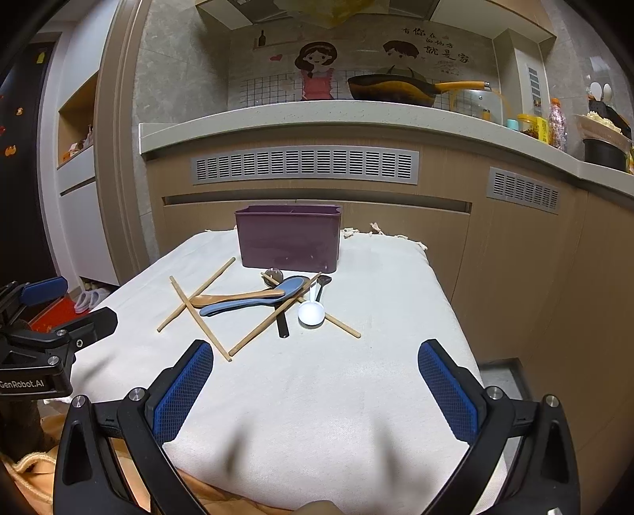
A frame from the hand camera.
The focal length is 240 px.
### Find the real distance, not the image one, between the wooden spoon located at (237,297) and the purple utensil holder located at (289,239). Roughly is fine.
Looks like 13 centimetres.

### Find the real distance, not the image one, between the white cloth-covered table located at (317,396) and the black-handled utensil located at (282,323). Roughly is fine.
Looks like 12 centimetres.

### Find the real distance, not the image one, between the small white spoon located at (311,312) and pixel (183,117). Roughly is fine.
Looks like 91 centimetres.

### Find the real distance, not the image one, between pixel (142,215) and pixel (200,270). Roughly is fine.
Looks like 42 centimetres.

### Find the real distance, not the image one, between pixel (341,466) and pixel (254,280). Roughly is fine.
Looks like 32 centimetres.

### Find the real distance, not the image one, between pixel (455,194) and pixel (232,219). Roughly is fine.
Looks like 58 centimetres.

